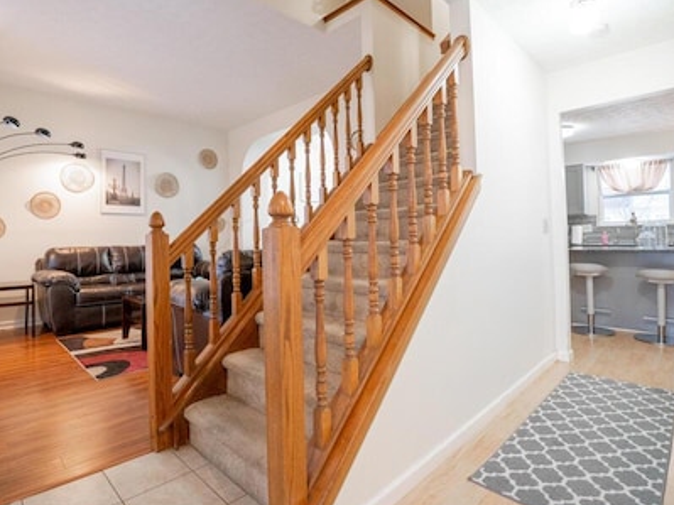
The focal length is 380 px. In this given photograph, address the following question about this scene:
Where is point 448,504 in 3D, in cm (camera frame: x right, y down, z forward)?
(44, 101, 162)

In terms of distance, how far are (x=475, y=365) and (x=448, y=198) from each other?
925 mm

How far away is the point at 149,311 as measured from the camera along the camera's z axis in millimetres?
1827

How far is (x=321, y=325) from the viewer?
1.34 metres

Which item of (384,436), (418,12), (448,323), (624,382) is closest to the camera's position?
(384,436)

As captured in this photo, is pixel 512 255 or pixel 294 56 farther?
pixel 294 56

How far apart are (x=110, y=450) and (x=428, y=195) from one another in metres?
2.03

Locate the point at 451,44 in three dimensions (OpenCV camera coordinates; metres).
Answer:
(0.66, -1.23, 2.23)

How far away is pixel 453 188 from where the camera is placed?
2.08 metres

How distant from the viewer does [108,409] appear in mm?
2331

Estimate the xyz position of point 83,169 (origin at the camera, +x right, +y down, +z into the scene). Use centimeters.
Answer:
(-356, -116, 502)

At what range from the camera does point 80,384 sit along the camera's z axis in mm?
2723

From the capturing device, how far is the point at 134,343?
3.77m

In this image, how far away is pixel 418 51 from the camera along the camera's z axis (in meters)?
3.59

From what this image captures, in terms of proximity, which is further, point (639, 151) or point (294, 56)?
point (639, 151)

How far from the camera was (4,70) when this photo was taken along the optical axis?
3914 millimetres

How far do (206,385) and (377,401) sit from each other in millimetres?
1014

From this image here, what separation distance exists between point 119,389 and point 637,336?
4.92m

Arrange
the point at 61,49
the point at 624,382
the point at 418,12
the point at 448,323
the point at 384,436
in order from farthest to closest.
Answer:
the point at 418,12, the point at 61,49, the point at 624,382, the point at 448,323, the point at 384,436

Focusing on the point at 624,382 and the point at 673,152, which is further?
the point at 673,152

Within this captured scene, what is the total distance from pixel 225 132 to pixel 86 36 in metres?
3.35

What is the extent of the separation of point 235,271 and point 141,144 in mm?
4505

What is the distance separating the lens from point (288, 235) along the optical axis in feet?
3.87
